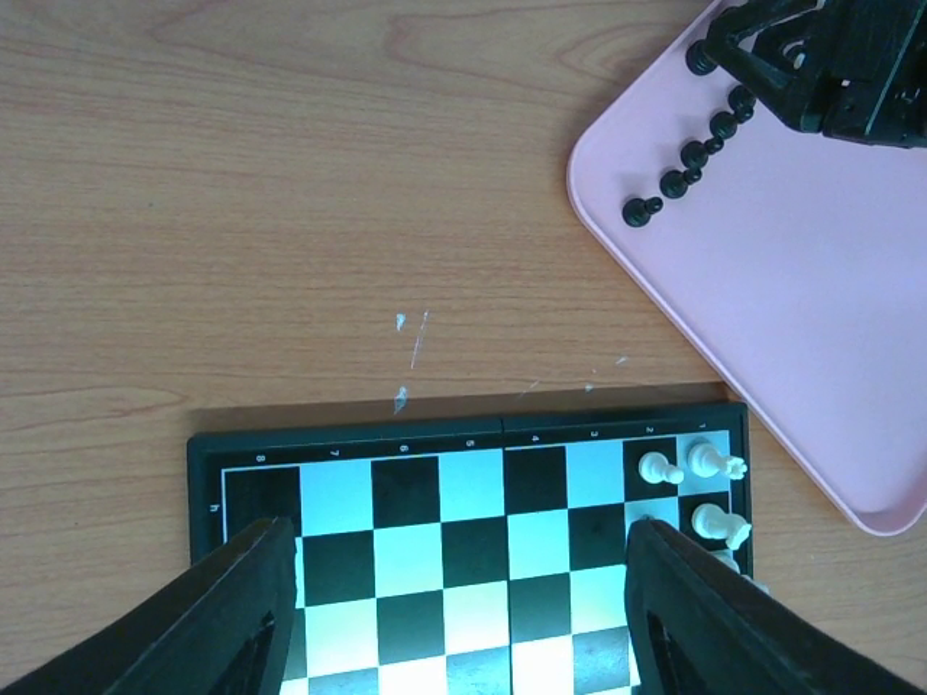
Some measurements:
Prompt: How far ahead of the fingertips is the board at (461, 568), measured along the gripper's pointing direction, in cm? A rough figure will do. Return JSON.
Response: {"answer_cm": 13}

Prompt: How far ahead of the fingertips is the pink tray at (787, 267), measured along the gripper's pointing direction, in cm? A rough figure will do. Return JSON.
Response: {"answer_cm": 25}

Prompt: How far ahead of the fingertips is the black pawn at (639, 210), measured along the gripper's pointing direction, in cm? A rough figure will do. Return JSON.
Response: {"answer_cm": 23}

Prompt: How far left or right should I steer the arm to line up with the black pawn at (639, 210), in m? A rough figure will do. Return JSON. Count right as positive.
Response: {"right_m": 0.09}

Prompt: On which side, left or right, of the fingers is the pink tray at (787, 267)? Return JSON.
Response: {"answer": "right"}

